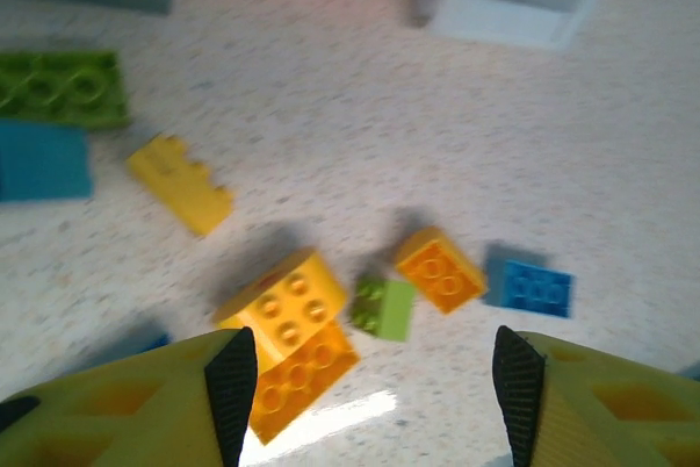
If I tell you to grab whichever is farther right in the image, which do you take, the yellow lego at (180, 182) or the yellow brick at (296, 297)? the yellow brick
Which word wrongly describes where the blue lego at (41, 156) is relative to the yellow brick at (296, 297), right or left? right
In a Cartesian frame with y pointing up over the image, would subtracting the y of the yellow lego at (180, 182) from the y of the yellow brick at (296, 297) give a negative or positive number? negative
